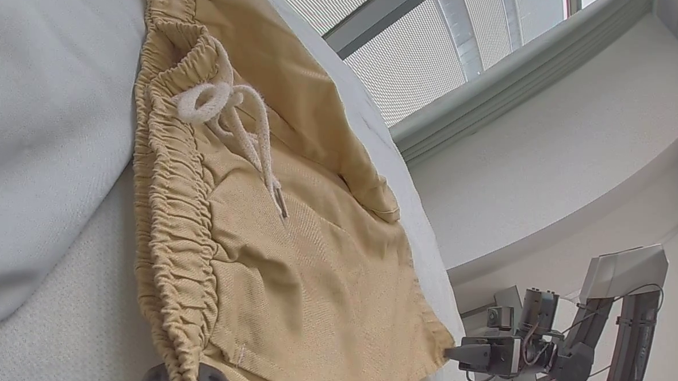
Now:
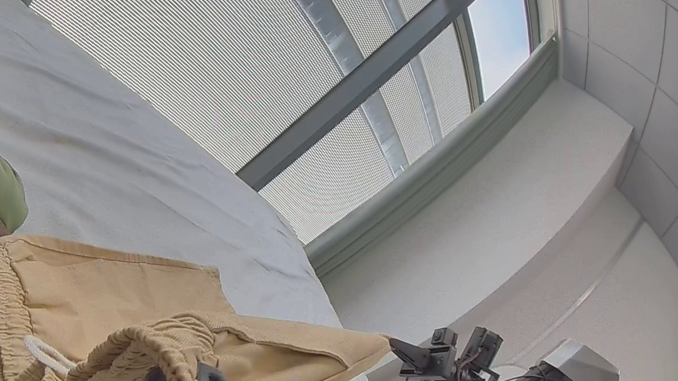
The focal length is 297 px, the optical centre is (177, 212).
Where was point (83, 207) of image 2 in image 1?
out of view
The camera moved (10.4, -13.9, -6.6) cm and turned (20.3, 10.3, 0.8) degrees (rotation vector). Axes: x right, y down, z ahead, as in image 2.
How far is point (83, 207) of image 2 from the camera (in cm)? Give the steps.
Match in image 1: out of view, so can't triangulate
Estimated depth ~ 44.9 cm
